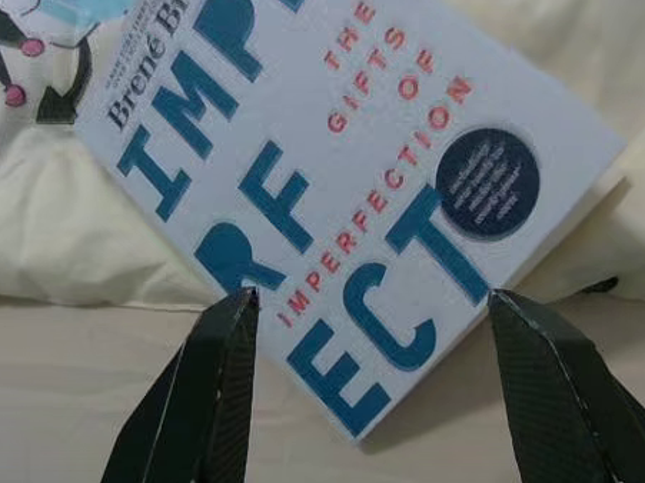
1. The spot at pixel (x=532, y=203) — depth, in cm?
Roughly 16.7 cm.
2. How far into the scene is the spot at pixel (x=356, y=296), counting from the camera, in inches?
The spot at pixel (x=356, y=296) sits about 8.0 in away.
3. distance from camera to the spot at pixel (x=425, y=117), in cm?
Depth: 18.5 cm.
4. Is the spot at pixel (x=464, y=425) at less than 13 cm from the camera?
no
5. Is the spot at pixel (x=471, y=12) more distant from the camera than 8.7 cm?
yes
